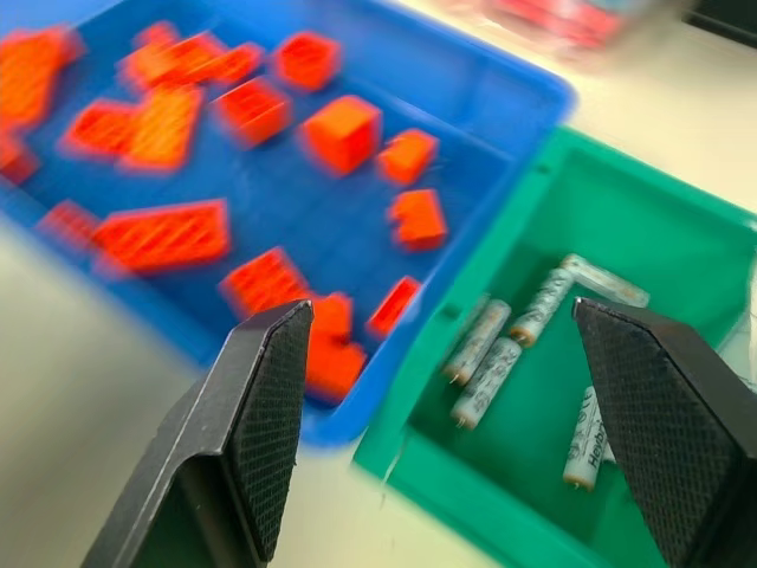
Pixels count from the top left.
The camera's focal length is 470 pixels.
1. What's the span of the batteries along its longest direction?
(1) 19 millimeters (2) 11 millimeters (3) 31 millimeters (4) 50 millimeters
4
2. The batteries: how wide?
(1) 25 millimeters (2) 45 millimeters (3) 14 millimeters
3
